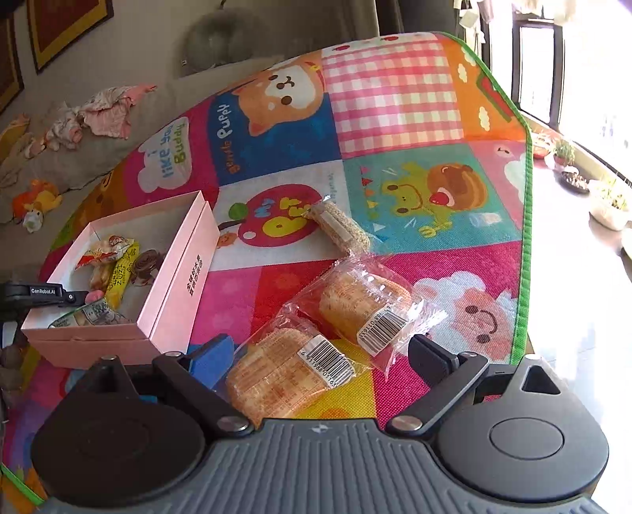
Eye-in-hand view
What distance is the cereal bar located at 339,227 from the camera at?
Answer: 30.3 cm
How far is the spot at 449,218 from me, looking through this camera?
Answer: 32.2 cm
If I'm looking through this camera, how far away is the pink box located at 173,284?
Answer: 23.4 cm
Could you tell me how far apart the cereal bar located at 339,227 and the pink box located at 173,284 really are?
Answer: 17.1 cm
what is distance between the spot at 203,47 and the spot at 492,349
Answer: 130.8 cm
Order the spot at 157,232 and the spot at 236,161 by distance to the camera: which is closest?
Answer: the spot at 157,232
